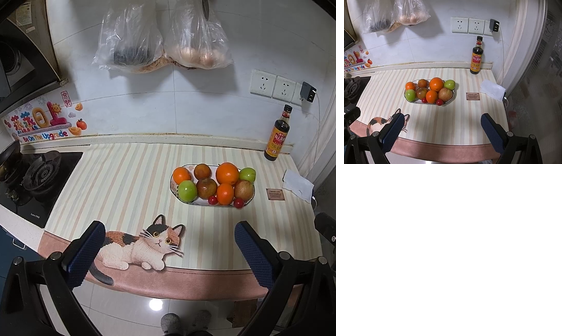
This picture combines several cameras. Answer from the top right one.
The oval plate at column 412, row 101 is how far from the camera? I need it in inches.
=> about 17.9 in
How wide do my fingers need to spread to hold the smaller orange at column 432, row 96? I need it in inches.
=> about 2.2 in
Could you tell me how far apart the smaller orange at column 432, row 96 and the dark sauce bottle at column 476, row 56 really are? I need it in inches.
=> about 12.5 in
